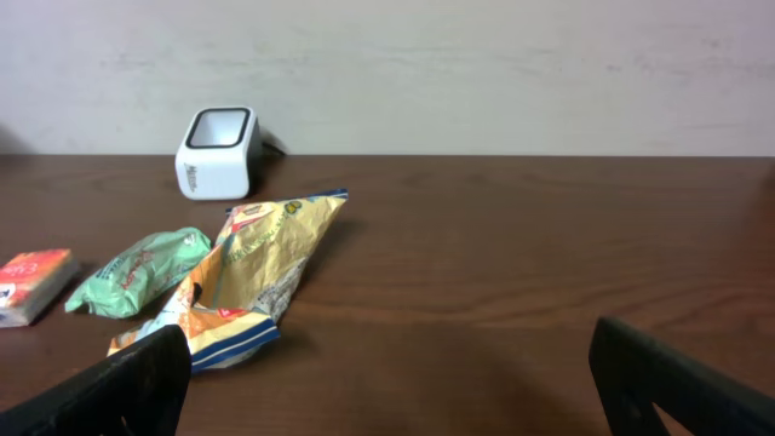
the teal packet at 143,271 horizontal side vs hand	left
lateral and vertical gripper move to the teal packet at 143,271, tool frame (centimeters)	20.4 left; 10.8 down
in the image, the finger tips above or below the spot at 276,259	below
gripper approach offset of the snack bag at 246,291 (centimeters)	19.8
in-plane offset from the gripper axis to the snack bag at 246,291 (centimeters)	11.5 left; 12.1 down
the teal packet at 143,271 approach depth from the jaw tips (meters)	0.207
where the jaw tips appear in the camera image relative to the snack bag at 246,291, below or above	below
